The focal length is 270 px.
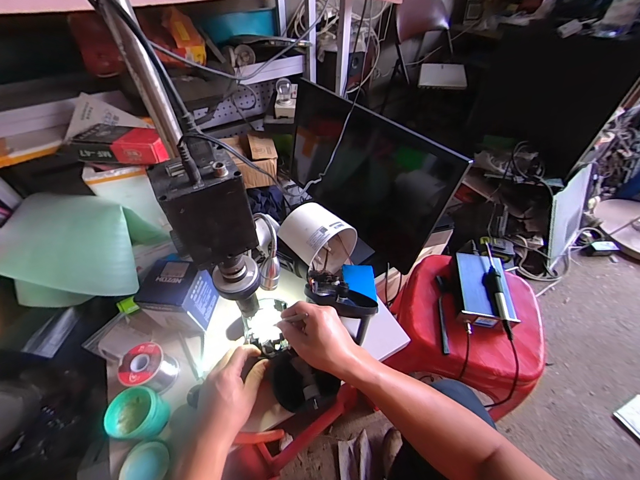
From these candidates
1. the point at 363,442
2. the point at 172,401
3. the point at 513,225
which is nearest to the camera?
the point at 172,401

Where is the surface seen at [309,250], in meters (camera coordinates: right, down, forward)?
(-0.020, 0.018, 0.491)

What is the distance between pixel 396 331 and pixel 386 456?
1.467 feet

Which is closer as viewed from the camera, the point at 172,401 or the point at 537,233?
the point at 172,401

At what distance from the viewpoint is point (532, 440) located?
76.0 centimetres

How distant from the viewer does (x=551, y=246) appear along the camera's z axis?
106.3 centimetres

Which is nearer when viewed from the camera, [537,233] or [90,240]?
[90,240]

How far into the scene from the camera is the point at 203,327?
1.648ft

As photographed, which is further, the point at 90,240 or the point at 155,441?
the point at 90,240

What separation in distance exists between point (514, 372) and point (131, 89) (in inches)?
47.92

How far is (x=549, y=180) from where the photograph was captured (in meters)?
0.973

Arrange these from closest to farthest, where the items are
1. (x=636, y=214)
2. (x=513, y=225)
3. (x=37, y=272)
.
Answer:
(x=37, y=272), (x=513, y=225), (x=636, y=214)

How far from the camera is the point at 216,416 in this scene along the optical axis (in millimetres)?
363

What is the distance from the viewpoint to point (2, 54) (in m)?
0.923

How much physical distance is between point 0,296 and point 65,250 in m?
0.298

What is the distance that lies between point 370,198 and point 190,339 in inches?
44.73

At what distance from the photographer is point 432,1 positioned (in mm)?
1515

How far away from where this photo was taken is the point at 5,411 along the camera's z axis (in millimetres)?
623

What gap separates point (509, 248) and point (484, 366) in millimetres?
635

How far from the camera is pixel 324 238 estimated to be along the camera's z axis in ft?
1.596

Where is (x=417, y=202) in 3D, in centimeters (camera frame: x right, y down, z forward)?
(27.1, -10.4, 74.9)

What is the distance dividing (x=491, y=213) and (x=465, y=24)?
155.2 cm

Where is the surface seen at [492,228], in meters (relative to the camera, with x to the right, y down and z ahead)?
(0.635, -0.042, 0.995)
